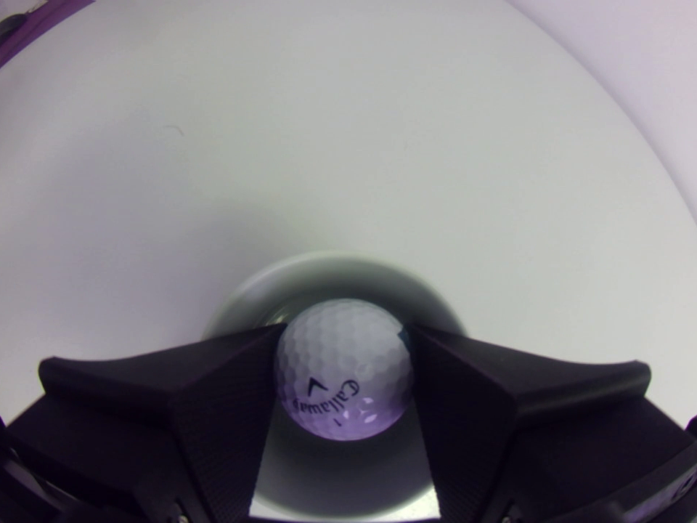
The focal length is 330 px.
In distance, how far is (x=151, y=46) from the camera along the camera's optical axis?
24.5cm

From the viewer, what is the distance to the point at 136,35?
0.249m

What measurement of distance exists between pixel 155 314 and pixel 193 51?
24.5cm

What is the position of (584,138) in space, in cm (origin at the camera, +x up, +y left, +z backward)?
(13.8, -27.3, -29.2)

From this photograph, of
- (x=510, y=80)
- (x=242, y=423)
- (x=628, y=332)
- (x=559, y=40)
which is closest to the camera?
(x=242, y=423)

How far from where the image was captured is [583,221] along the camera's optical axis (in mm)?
250

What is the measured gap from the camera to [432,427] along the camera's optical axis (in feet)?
0.321

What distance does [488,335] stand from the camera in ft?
0.669

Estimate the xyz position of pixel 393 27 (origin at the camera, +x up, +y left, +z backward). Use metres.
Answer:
(0.253, -0.050, -0.294)

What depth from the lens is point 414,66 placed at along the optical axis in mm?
275

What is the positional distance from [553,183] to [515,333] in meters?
0.149

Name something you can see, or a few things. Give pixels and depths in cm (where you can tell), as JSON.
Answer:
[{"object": "white golf ball", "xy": [342, 367], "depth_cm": 10.5}, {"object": "white mug", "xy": [333, 263]}]

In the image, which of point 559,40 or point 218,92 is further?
point 559,40

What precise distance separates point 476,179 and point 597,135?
23.3cm

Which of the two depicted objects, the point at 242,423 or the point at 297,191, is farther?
the point at 297,191

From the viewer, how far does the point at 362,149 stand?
0.767ft

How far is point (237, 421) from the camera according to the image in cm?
8.3

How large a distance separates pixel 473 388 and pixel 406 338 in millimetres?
47
